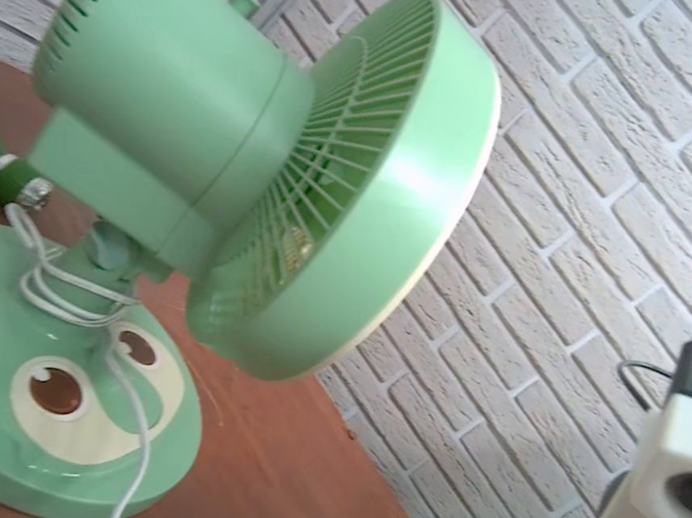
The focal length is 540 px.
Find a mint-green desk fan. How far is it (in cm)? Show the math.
Position in the image: (277, 180)
Endpoints: (41, 135), (355, 343)
Size in the image = sqrt((355 - 41)^2 + (343 - 135)^2) = 377 px
Real size ≈ 17.5 cm
Distance = focal length * real size / size in the image = 540 * 17.5 / 377 = 25.1 cm
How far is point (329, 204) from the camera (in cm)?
23.8
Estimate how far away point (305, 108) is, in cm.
27.4
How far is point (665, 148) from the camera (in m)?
0.627
